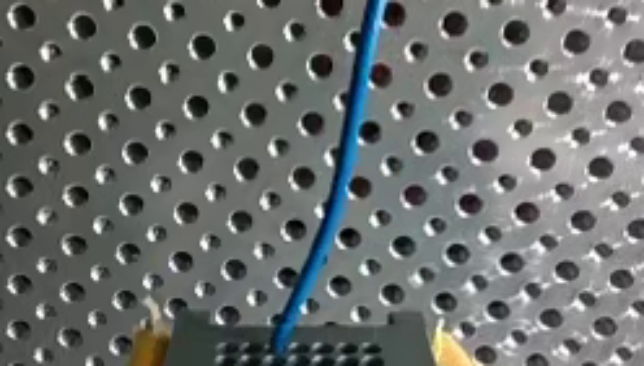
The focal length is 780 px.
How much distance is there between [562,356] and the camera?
0.30m

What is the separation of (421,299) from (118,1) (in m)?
0.15

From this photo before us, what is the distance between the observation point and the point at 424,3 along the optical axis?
25.9cm

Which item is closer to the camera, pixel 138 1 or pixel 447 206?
pixel 138 1

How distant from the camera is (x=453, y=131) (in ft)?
0.89

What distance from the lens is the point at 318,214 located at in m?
0.28

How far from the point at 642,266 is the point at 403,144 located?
0.10 metres

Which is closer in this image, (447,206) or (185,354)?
(185,354)

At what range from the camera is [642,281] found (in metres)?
0.29

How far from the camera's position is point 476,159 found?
27.8 centimetres

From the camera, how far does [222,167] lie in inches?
10.89

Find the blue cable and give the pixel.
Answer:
(349, 149)

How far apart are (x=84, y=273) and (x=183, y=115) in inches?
2.89

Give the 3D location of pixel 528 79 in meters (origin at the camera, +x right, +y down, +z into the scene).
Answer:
(0.068, -0.034, 0.267)

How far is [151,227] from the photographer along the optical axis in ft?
0.93

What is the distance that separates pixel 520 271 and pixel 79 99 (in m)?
0.17

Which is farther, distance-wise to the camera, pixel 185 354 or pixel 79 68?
pixel 79 68

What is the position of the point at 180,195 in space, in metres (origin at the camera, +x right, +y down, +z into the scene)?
(-0.051, 0.005, 0.280)
